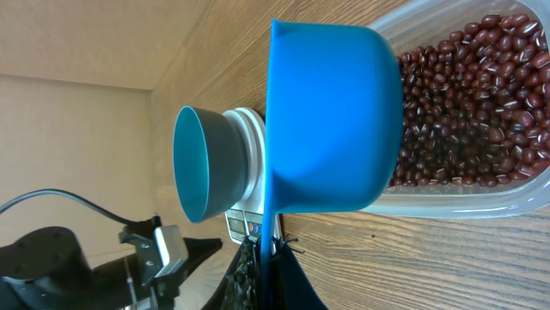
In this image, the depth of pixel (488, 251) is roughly 19 cm.
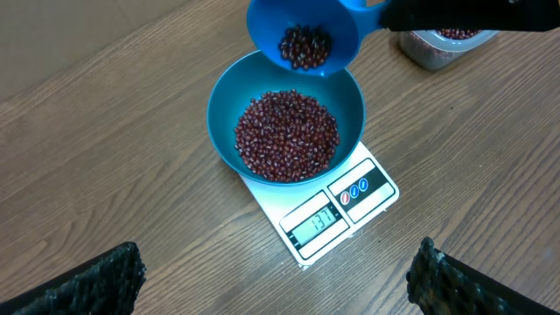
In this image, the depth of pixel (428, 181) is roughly 37 cm.
